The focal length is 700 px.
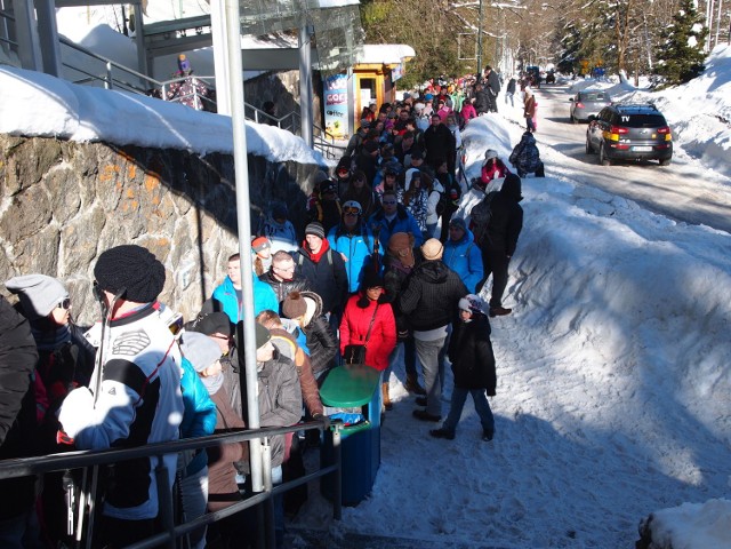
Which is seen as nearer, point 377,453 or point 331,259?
point 377,453

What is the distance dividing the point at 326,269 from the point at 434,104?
15.7 metres

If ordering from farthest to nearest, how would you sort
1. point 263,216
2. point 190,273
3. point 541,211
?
1. point 541,211
2. point 263,216
3. point 190,273

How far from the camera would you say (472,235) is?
25.4ft

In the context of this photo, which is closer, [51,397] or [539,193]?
[51,397]

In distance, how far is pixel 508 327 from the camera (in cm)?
865

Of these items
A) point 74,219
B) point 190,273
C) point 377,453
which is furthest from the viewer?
point 190,273

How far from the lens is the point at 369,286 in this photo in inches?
233

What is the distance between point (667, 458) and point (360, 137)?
8818mm

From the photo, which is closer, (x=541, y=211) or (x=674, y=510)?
(x=674, y=510)

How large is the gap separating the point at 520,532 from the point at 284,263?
267 cm

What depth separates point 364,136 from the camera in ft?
42.0

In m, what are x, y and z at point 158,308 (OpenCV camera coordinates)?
(-0.86, 0.14, 2.89)

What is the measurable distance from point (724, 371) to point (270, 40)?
58.8ft

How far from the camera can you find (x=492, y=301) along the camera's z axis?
8922mm

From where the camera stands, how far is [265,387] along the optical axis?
13.7ft

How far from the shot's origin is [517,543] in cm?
460

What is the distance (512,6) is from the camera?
156 feet

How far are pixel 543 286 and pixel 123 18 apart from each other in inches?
545

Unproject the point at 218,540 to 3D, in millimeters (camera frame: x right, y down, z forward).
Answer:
(-874, 1581, 4145)

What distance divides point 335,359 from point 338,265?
1272 millimetres

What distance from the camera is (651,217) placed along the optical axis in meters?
11.1

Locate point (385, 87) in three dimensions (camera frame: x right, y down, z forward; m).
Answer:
(0.76, -7.07, 26.38)
